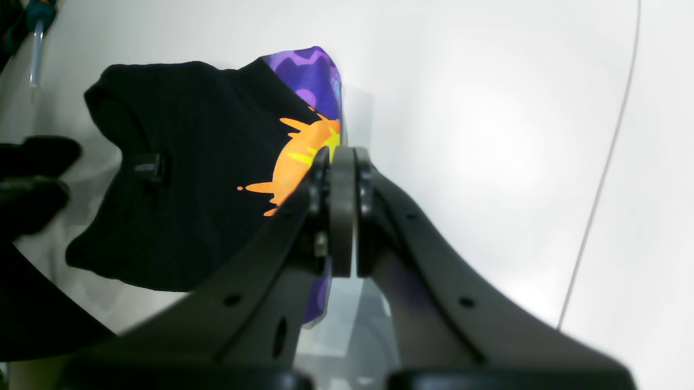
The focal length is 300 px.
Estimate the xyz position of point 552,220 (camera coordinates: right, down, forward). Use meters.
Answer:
(0.117, 0.015, 0.170)

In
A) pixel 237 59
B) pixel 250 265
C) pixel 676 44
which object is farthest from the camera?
pixel 237 59

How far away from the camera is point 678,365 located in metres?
0.145

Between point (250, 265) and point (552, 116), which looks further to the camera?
point (552, 116)

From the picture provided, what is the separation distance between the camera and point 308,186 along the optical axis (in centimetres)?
9.7

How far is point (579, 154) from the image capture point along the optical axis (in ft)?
0.550

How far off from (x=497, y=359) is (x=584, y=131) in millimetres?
177

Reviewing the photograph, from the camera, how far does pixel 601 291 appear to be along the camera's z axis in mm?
159

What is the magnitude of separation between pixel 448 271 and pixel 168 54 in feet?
1.167

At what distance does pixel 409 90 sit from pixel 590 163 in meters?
0.117

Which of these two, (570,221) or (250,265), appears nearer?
(250,265)

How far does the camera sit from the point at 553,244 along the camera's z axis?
16.8 cm

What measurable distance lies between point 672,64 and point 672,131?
0.123 feet

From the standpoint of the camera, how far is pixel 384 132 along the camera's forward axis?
0.695ft

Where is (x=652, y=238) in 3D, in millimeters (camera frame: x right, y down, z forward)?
(159, 23, 153)

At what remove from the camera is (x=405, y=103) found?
20.8 cm

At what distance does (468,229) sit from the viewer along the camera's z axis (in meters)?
0.185

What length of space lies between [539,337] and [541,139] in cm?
16.0

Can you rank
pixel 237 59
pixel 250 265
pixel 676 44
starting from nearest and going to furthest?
1. pixel 250 265
2. pixel 676 44
3. pixel 237 59

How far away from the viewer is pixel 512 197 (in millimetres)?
178

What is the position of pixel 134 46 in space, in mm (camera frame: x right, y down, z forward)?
(-238, -166, 328)

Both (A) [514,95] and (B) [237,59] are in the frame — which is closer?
(A) [514,95]

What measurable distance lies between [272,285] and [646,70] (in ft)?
0.729
